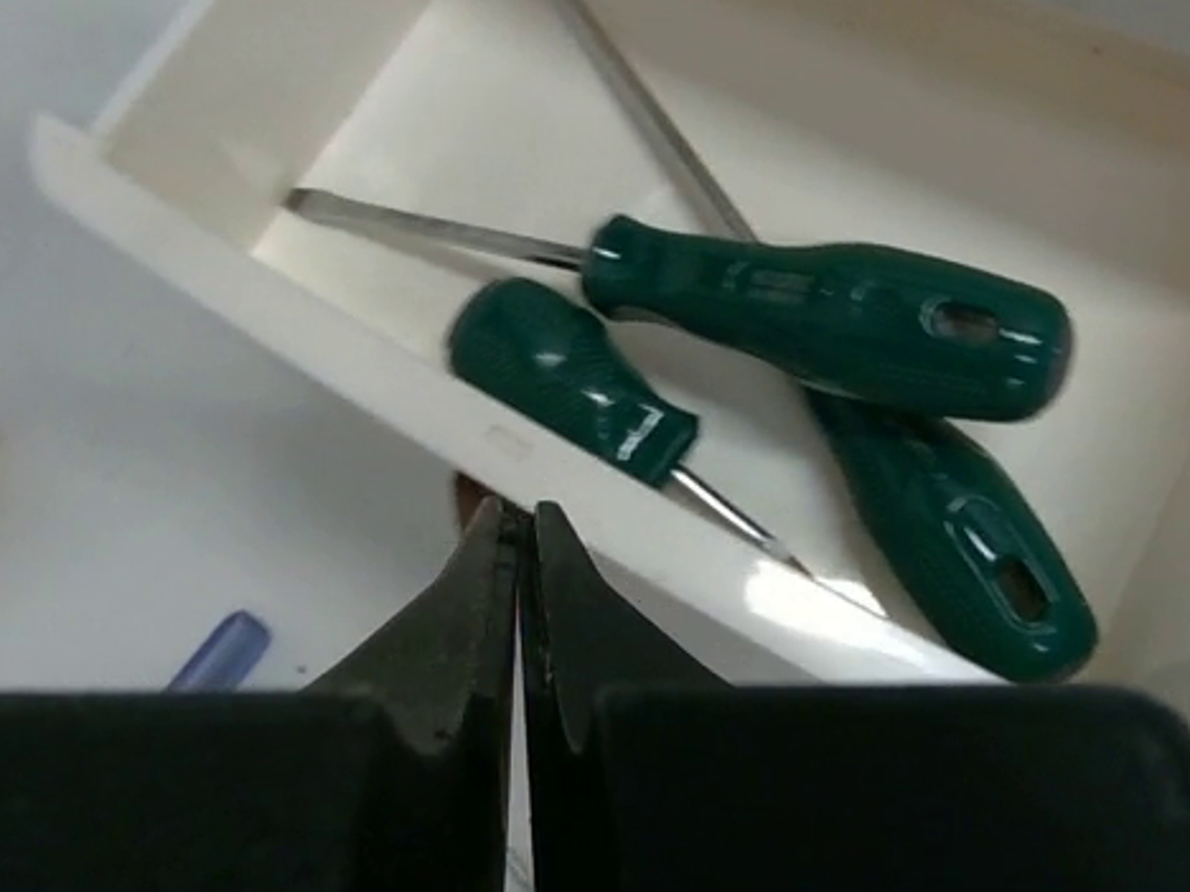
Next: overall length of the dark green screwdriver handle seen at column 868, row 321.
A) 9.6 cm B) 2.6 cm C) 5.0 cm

A

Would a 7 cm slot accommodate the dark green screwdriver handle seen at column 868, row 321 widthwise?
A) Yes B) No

A

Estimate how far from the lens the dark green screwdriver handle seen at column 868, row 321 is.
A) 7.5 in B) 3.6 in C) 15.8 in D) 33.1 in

A

